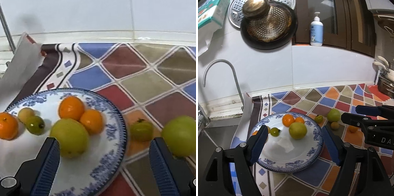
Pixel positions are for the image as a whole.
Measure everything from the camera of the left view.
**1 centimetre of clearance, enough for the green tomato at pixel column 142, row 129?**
No

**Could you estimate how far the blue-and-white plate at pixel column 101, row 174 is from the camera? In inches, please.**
The camera is 9.0 inches from the blue-and-white plate at pixel column 101, row 174.

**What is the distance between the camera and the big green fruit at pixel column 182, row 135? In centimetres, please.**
22.2 centimetres or so.

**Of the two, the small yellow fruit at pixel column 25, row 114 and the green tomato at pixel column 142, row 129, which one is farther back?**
Looks like the small yellow fruit.

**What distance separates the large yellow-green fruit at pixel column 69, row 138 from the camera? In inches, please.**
The depth is 9.5 inches.

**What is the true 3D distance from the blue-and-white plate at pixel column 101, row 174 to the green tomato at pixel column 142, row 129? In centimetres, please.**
My estimate is 7.6 centimetres.

